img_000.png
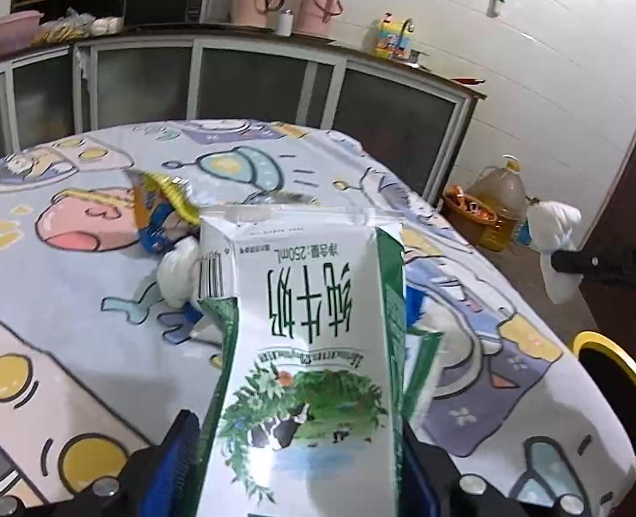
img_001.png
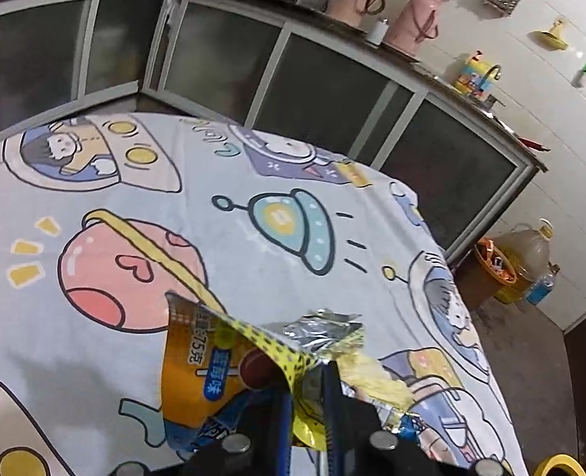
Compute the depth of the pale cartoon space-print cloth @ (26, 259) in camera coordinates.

~0.270 meters

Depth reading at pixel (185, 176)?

~0.455 meters

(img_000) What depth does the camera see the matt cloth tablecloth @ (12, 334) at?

~0.203 meters

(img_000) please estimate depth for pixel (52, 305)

~0.239 meters

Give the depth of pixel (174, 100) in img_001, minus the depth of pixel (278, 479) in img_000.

1.494 meters

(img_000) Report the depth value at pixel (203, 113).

~1.409 meters

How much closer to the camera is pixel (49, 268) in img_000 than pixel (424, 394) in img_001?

0.071 meters

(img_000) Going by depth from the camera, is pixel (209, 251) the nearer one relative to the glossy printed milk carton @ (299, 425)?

no

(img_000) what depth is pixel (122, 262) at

~0.299 meters

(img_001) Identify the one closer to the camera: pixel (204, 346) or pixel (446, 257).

pixel (204, 346)

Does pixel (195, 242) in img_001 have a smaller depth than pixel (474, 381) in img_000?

no

